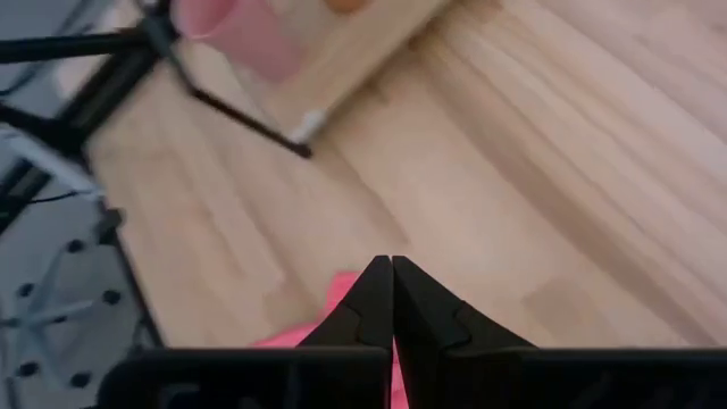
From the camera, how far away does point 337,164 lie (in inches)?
16.80

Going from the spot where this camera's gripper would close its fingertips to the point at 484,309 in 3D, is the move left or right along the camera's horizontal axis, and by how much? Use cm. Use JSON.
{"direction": "right", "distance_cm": 10.4}

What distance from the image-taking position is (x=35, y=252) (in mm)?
2027

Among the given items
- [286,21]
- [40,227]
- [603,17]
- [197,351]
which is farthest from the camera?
[40,227]

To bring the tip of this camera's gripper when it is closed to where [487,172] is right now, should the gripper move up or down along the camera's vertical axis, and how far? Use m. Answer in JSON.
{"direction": "up", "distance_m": 0.054}

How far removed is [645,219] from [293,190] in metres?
0.350

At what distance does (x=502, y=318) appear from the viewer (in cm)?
33.7

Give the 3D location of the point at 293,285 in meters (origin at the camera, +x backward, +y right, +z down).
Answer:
(-0.421, -0.078, 0.089)

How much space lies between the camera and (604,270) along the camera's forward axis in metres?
0.314

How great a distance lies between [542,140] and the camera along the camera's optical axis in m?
0.350

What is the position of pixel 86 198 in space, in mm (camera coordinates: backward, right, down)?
(-582, -438, -16)

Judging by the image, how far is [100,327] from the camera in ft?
5.756

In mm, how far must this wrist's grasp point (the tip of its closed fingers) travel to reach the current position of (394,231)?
280

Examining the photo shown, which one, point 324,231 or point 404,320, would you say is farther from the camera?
point 324,231

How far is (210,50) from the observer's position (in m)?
0.538

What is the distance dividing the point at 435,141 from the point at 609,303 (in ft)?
0.707

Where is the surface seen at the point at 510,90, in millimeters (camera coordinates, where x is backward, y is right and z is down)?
(-368, 149, -118)

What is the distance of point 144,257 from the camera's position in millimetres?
517

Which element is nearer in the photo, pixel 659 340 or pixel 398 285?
pixel 398 285

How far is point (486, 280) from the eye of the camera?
13.69 inches

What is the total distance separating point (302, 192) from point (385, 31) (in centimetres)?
19.8

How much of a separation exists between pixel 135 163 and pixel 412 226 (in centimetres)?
44.1

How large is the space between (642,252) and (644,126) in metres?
0.111

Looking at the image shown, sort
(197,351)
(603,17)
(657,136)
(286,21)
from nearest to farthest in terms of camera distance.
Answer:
(197,351) < (657,136) < (603,17) < (286,21)

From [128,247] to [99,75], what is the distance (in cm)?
29.5

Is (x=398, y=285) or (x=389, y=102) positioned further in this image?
(x=389, y=102)

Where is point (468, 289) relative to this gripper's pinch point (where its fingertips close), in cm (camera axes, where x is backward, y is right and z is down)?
(-24.3, 9.2, 5.9)
